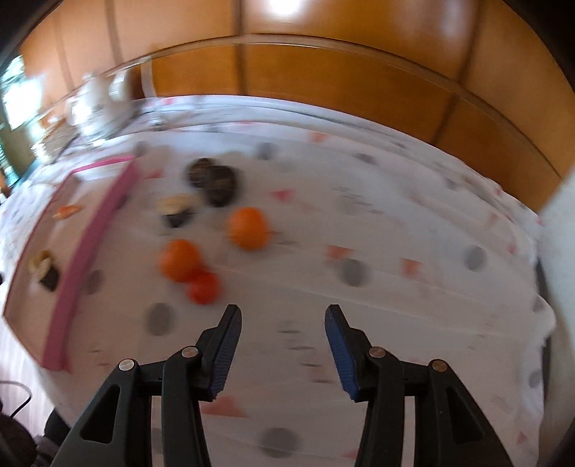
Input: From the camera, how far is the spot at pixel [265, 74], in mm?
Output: Around 316 millimeters.
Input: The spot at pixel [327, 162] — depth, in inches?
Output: Maybe 11.0 inches.
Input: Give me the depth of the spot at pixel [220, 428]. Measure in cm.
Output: Around 12.7 centimeters.
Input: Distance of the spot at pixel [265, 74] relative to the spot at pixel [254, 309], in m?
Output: That's roughly 0.401 meters.
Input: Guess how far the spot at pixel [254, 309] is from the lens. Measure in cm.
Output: It's roughly 18.7 centimeters from the lens.
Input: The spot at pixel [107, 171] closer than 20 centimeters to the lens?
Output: Nope
